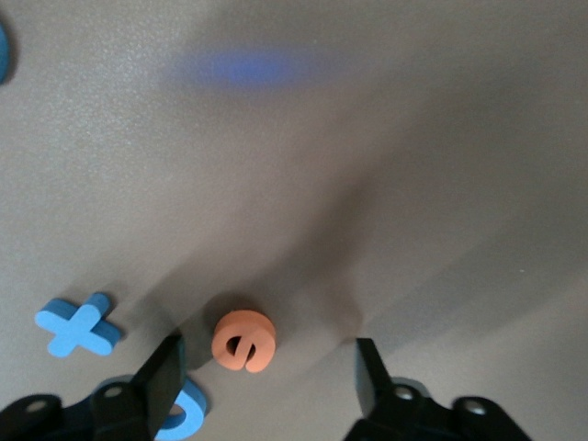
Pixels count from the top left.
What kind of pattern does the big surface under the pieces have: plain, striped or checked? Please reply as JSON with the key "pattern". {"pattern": "plain"}
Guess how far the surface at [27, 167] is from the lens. 0.119 m
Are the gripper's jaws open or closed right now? Open.
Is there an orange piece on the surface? Yes, there is.
